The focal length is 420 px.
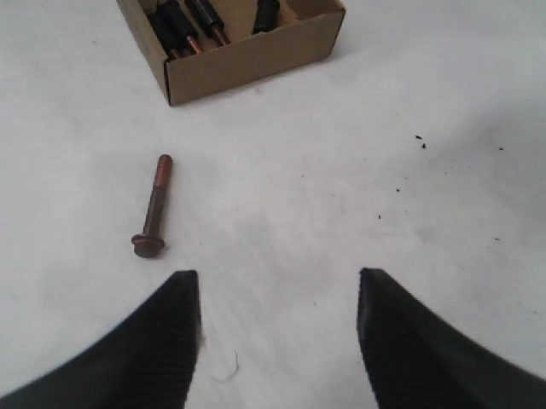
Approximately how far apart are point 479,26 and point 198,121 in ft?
1.03

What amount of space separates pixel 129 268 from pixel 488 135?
312mm

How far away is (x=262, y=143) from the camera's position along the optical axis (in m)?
0.33

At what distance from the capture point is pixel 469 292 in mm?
298

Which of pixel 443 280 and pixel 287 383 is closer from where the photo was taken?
pixel 287 383

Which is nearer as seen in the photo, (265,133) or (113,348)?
(113,348)

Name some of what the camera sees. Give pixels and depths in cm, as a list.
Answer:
- cardboard box (248, 60): 33.3 cm
- copper bolt (152, 207): 28.2 cm

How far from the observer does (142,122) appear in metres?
0.33

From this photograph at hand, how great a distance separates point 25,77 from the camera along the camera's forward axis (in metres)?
0.33

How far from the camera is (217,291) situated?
273 mm

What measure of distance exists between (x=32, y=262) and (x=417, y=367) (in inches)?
10.18

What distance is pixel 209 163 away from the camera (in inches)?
12.49

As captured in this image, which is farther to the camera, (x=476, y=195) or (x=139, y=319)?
(x=476, y=195)

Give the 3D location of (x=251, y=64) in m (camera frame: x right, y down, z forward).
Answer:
(-0.018, -0.098, 0.338)

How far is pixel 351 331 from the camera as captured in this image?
0.896 feet

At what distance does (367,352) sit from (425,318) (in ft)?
0.09

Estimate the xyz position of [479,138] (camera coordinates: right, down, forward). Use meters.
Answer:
(0.178, -0.042, 0.368)

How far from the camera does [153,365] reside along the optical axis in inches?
3.16
